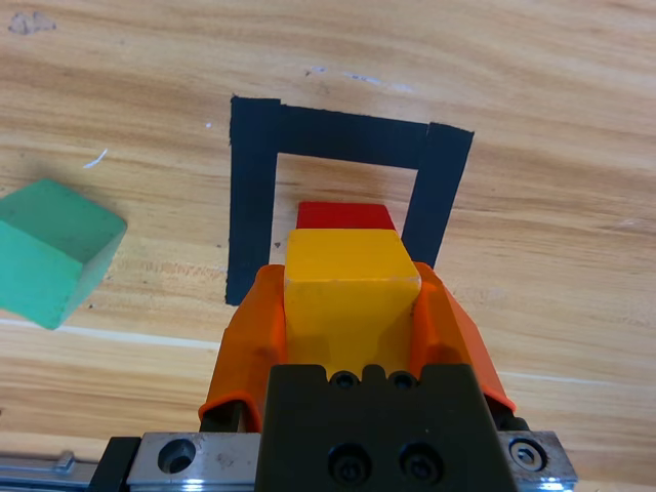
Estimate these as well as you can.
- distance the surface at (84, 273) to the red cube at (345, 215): 10.8 centimetres.
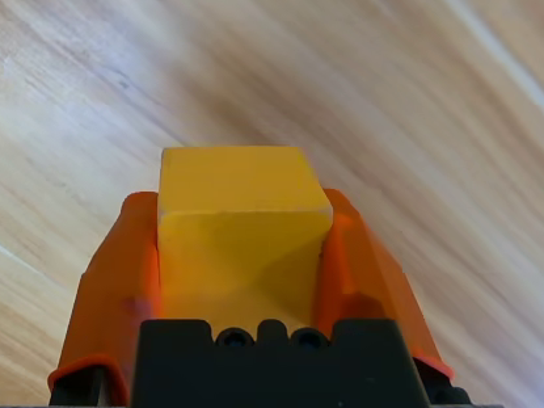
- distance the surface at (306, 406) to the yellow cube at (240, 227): 5.6 centimetres.
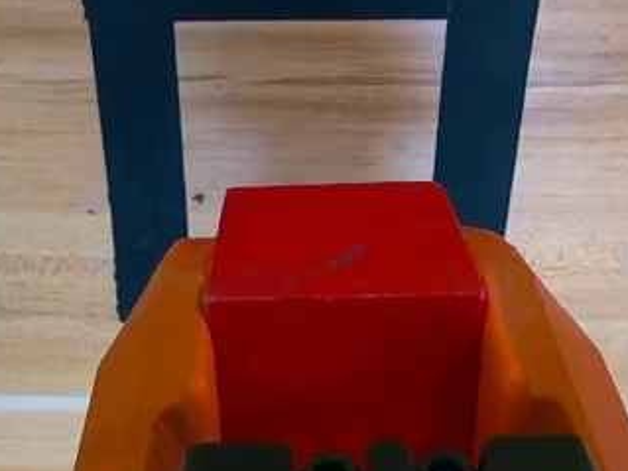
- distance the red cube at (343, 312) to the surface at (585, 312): 12.2 centimetres.
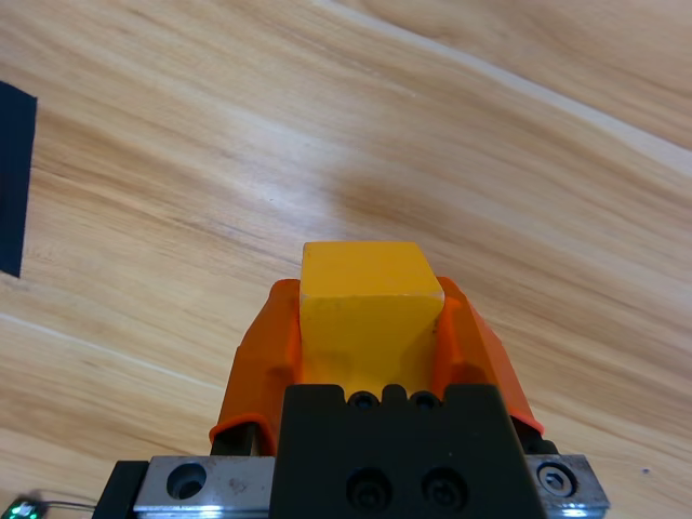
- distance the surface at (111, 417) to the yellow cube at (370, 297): 24.1 centimetres.
